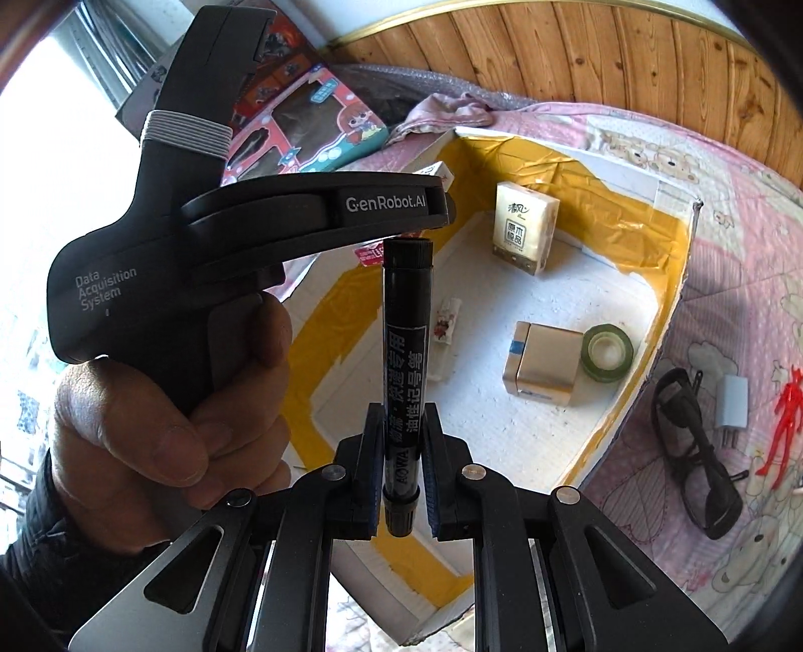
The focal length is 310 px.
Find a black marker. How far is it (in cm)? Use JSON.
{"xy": [408, 257], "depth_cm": 7.7}
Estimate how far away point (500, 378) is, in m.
0.249
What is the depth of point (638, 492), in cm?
15.6
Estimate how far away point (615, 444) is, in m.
0.183
